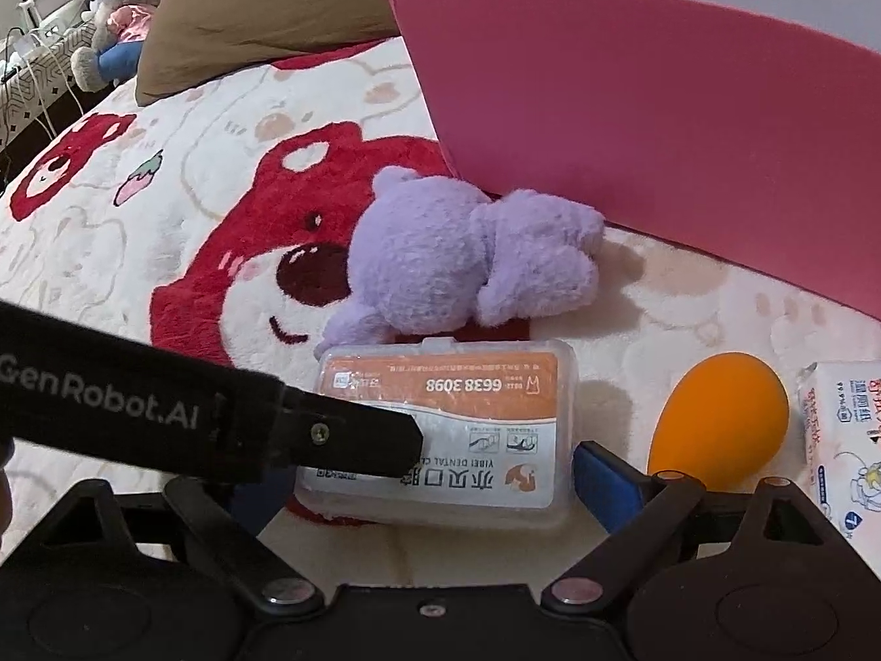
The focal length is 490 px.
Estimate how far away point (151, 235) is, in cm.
31.2
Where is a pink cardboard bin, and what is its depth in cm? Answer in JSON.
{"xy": [749, 94], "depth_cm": 11.3}
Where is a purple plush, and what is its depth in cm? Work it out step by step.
Location: (440, 256)
Opposite edges: (348, 260), (589, 303)
Span in pixels = √((589 − 348)² + (303 − 260)²) = 245 px
Actual span ≈ 9.6 cm
Depth = focal length × actual span / span in pixels = 490 × 9.6 / 245 = 19.2 cm
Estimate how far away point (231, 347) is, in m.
0.222
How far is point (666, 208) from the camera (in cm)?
17.6
